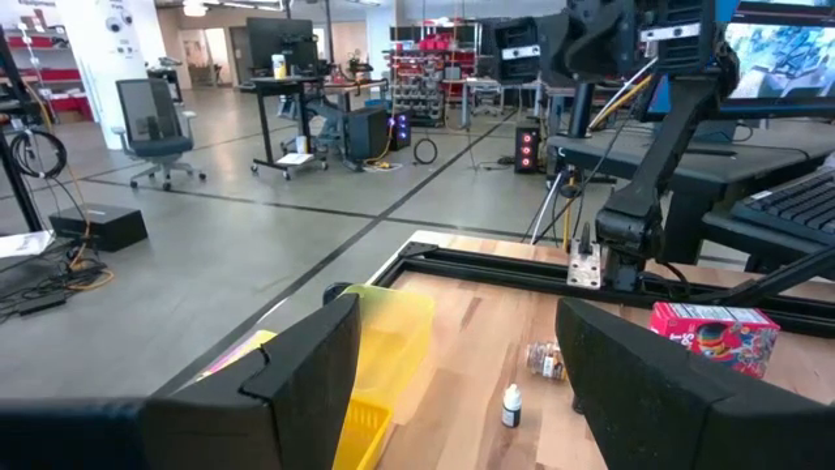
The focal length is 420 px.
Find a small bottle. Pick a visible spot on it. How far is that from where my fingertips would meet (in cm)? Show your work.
Where the fingertips would meet: pixel (460, 312), depth ≈ 11.0 cm
Small bottle: pixel (512, 405), depth ≈ 43.3 cm
Forward = object depth − fingertip depth = 43.3 − 11.0 = 32.3 cm
Right of the fingertips ≈ 8.3 cm
Down from the fingertips ≈ 15.2 cm
Straight-line distance = √(forward² + right² + down²) = √(32.3² + 8.3² + 15.2²) = 36.6 cm
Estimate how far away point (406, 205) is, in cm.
349.4
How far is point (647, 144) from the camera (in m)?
1.015
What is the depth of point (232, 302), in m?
2.249
